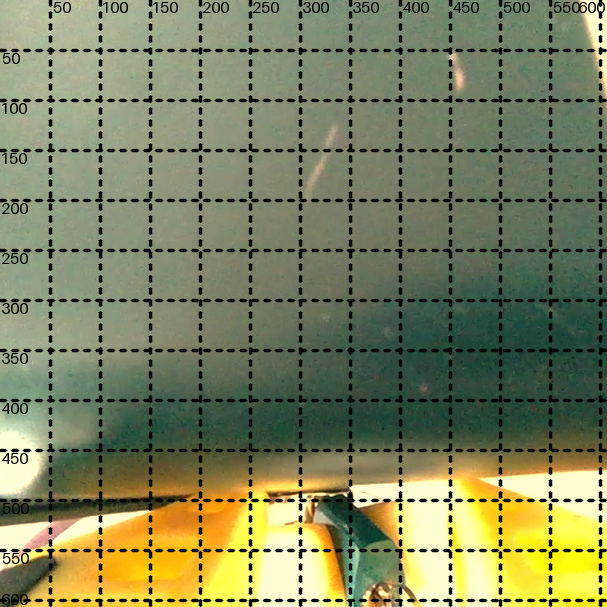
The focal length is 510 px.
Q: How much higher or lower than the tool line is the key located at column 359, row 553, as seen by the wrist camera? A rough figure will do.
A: down by 1cm
